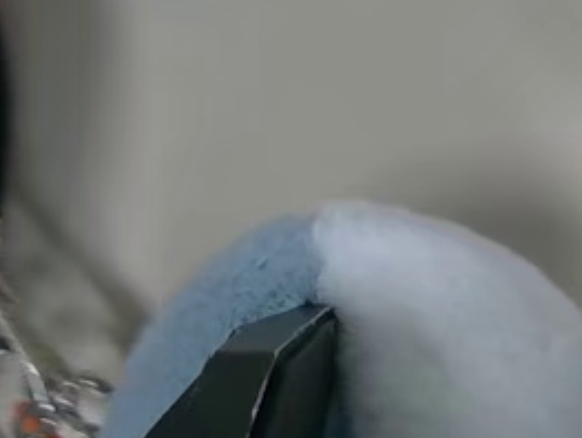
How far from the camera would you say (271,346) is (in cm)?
8.7

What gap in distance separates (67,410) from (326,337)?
7.4 cm

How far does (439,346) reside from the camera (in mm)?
93

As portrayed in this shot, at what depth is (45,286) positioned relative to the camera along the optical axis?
0.162m

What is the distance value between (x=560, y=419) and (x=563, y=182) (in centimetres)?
7.5

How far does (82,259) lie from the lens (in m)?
0.162

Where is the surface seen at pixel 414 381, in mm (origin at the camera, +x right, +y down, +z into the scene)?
(13, 17, 92)

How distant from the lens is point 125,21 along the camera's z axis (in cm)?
17.0

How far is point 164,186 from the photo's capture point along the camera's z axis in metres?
0.163

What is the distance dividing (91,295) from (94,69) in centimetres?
4.2

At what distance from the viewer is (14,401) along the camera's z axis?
15.8 centimetres

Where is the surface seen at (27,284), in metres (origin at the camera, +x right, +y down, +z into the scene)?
(-0.045, 0.012, 0.162)

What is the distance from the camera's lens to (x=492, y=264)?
0.322 feet

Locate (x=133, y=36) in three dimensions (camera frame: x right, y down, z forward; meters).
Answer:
(-0.028, -0.034, 0.169)

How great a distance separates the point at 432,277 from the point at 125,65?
0.092m

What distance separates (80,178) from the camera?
16.5 cm
